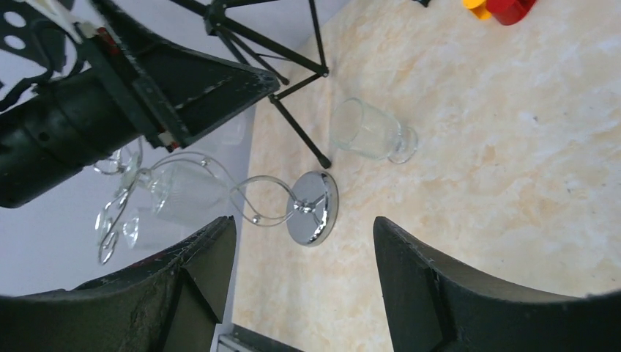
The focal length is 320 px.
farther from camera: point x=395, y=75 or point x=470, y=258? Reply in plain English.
Depth comparison of point x=395, y=75 and point x=470, y=258: the farther is point x=395, y=75.
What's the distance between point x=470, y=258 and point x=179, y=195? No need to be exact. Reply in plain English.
The straight-line distance between point x=470, y=258 and point x=179, y=195 is 13in.
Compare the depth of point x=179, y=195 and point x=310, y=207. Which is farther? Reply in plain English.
Comparing how far point x=179, y=195 and point x=310, y=207 are from the camera, the farther is point x=310, y=207.
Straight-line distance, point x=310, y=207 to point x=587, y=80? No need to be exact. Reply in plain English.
A straight line from point x=310, y=207 to point x=587, y=80 would be 17in long.
